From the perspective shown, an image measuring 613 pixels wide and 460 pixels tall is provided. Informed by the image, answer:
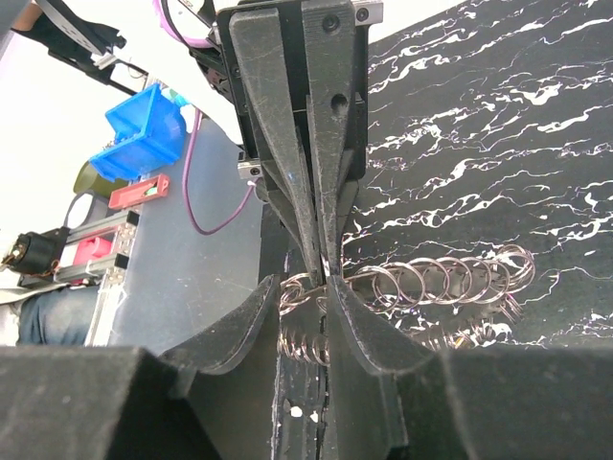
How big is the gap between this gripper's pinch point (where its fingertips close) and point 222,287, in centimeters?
53.2

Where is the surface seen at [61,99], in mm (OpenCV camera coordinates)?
(-1482, -813, 2243)

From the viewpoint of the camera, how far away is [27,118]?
82.02 inches

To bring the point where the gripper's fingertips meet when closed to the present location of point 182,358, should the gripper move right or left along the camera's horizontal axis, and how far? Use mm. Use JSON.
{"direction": "left", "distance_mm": 22}

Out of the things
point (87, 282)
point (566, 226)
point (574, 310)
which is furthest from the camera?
point (87, 282)

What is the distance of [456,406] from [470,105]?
1.915 ft

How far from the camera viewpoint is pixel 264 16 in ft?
0.517

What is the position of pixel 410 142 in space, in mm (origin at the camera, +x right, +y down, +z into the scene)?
(156, -138, 565)

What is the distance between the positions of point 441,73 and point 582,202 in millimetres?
292

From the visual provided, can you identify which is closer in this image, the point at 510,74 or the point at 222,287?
the point at 510,74

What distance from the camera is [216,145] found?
835 mm

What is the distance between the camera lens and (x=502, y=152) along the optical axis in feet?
1.588

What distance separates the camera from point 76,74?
7.608 feet

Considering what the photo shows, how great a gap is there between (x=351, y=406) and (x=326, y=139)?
12.0cm

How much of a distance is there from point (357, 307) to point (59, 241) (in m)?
1.108

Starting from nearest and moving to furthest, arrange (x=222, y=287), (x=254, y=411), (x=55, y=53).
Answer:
(x=254, y=411)
(x=222, y=287)
(x=55, y=53)

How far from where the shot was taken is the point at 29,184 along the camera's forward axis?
6.782ft

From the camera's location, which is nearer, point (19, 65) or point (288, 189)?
point (288, 189)

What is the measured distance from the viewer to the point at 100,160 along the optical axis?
89.5 cm

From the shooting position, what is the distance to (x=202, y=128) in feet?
2.930

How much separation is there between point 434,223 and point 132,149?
2.268ft

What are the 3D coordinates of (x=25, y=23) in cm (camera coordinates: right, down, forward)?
(-100.5, -75.0, 132.8)

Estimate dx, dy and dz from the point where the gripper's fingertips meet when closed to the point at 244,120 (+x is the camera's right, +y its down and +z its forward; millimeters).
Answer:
(-33, -82, 58)

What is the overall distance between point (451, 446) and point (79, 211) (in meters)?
2.532

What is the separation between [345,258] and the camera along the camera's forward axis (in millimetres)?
549

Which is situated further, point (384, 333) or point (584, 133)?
point (584, 133)

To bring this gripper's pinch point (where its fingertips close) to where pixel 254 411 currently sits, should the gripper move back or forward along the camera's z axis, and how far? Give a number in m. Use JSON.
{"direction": "back", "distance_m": 0.068}
